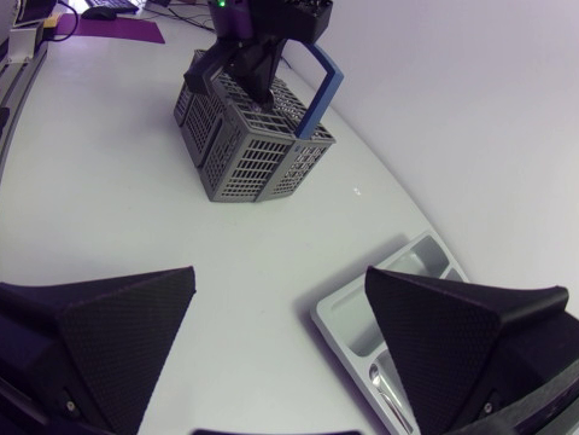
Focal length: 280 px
How far back from the lens is the point at (173, 199)?
A) 12.1 inches
B) 6.1 inches
-> A
the depth at the point at (211, 352)?
A) 8.7 inches
B) 4.1 inches
-> A
How far would I have to move to get from the point at (53, 278) to the point at (211, 352) in a straight line?
A) 6.4 inches
B) 11.3 inches
C) 20.2 inches
D) 36.0 inches
-> A
What's the length of the vector from the point at (300, 418) to the point at (352, 12)?
A) 43.5 inches
B) 75.5 inches
C) 25.1 inches
-> A
Where along the depth axis is the point at (352, 12), counting from the camera?
A) 19.4 inches
B) 30.3 inches
C) 47.2 inches
-> B
Which object lies further away from the lens, the point at (153, 399) or the point at (290, 320)?
A) the point at (153, 399)
B) the point at (290, 320)
-> B
What's the camera depth reading for the point at (300, 418)?
A) 8.5 inches
B) 5.3 inches
-> A
What's the as-the-crow-flies distance from the point at (153, 399) to the point at (173, 199)?
A) 8.8 inches
B) 15.8 inches
-> A
